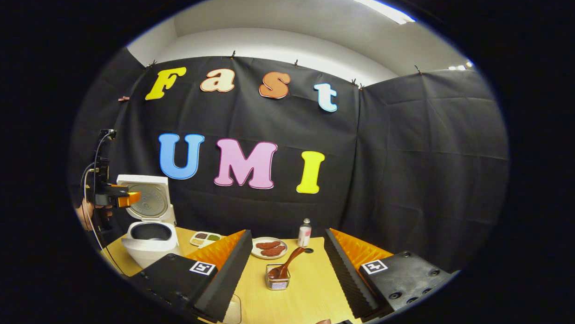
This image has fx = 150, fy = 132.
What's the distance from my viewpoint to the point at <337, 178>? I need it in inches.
Looking through the camera, the point at <337, 178> is about 39.7 inches away.

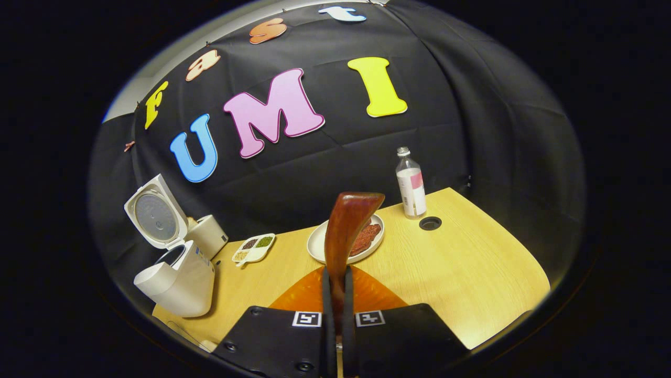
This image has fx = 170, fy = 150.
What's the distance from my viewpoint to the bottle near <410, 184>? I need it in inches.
Looking through the camera, the bottle near <410, 184> is about 13.6 inches away.

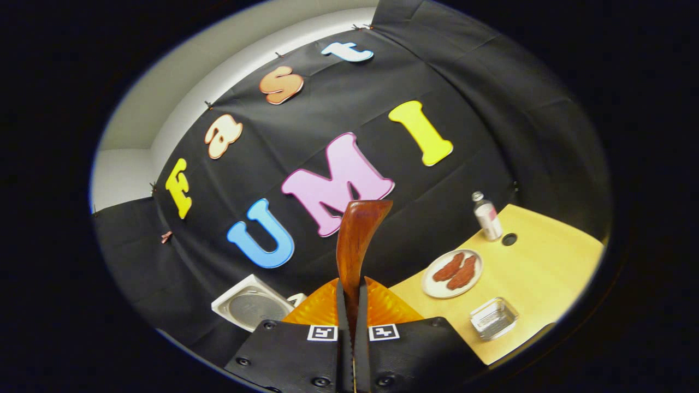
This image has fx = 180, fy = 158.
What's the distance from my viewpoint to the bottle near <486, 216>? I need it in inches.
Looking through the camera, the bottle near <486, 216> is about 15.4 inches away.

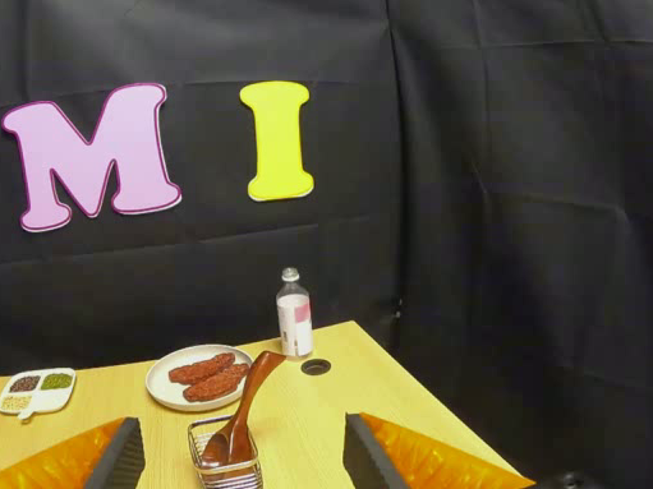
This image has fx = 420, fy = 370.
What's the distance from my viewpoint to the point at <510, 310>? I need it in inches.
Looking through the camera, the point at <510, 310> is about 33.8 inches away.

